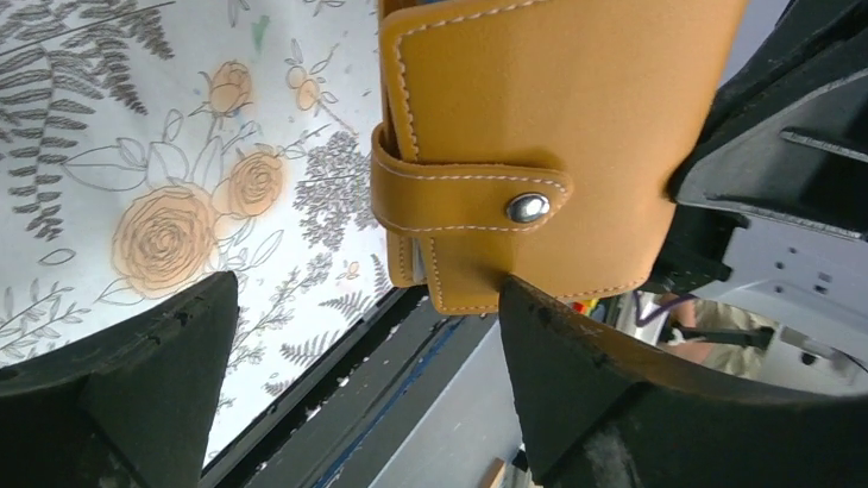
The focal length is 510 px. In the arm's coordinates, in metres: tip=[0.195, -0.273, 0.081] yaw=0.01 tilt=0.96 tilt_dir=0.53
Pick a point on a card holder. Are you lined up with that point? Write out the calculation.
Card holder: at (552, 72)
Spot straight below the gripper: (212, 216)
Error right in the image ≈ 0.010 m
Error up in the image ≈ 0.064 m
Image right, in the arm's axes = (cos(yaw), sin(yaw)) = (cos(0.01), sin(0.01)) = (1.000, 0.010)
Image up, in the arm's axes = (-sin(yaw), cos(yaw)) = (-0.010, 1.000)
Move = error right · image right + error up · image up = 0.010 · (1.000, 0.010) + 0.064 · (-0.010, 1.000) = (0.009, 0.064) m
Goal = tip + move = (0.195, -0.273) + (0.009, 0.064) = (0.204, -0.209) m
Distance to move = √(0.009² + 0.064²) = 0.065 m
Lined up (within 0.02 m)? 0.065 ≥ 0.02, so no
